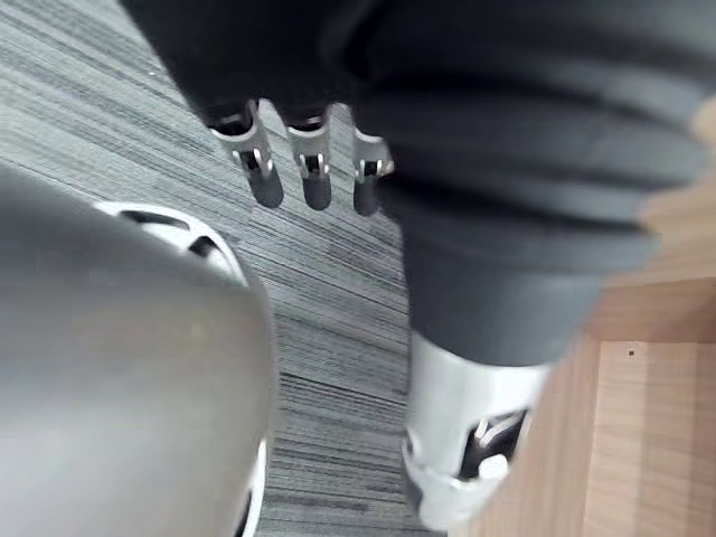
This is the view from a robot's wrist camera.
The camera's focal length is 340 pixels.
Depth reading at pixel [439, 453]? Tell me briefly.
Roughly 77 mm from the viewpoint.
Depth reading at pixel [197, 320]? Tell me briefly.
Roughly 89 mm from the viewpoint.
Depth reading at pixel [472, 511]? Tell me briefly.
Roughly 85 mm from the viewpoint.
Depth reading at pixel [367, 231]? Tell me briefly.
Roughly 678 mm from the viewpoint.
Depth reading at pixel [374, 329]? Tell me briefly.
Roughly 658 mm from the viewpoint.
